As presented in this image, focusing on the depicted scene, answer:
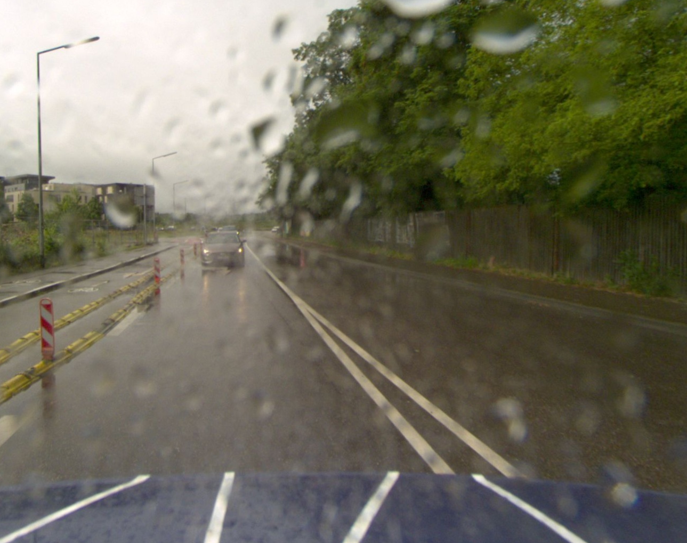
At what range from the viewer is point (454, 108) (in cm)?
1906

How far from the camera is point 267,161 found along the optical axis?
5695 centimetres

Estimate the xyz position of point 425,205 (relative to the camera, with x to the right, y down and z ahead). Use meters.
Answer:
(3.58, -3.22, 24.70)

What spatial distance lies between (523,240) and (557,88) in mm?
5166

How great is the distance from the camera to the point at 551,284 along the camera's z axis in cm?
1422

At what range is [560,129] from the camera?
9.73 meters

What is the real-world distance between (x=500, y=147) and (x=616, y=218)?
3.17 m

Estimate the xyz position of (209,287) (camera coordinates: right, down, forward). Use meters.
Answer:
(-3.91, 0.47, 13.45)

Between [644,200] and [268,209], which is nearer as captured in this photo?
[644,200]

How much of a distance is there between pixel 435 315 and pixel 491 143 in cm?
485

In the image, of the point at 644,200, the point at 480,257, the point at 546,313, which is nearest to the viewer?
the point at 546,313

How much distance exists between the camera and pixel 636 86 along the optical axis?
31.3ft

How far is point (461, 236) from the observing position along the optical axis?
62.0ft

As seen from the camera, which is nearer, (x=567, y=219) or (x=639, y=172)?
(x=639, y=172)

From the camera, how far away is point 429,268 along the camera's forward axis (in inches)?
736

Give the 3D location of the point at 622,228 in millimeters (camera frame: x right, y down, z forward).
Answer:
(5986, -1048, 12680)

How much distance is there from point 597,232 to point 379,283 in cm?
1478

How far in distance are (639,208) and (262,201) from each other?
5057cm

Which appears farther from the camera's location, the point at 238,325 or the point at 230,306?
the point at 230,306

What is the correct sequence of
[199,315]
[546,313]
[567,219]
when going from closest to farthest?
[199,315]
[546,313]
[567,219]

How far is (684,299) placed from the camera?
11.5m

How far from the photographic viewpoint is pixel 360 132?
17803mm

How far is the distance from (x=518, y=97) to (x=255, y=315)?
9771 mm
